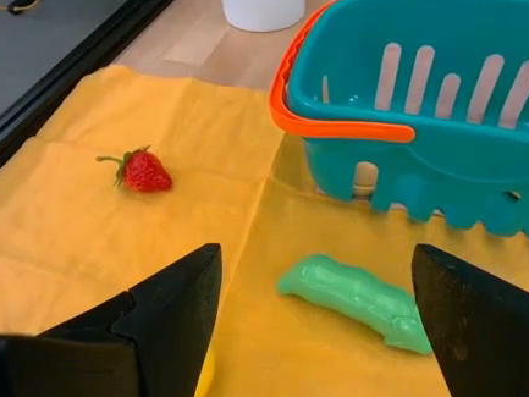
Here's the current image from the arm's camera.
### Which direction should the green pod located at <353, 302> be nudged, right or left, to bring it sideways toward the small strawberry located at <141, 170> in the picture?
left

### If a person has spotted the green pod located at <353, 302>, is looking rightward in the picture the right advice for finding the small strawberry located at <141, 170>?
no

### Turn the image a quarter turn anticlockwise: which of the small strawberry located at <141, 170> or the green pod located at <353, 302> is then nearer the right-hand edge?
the green pod

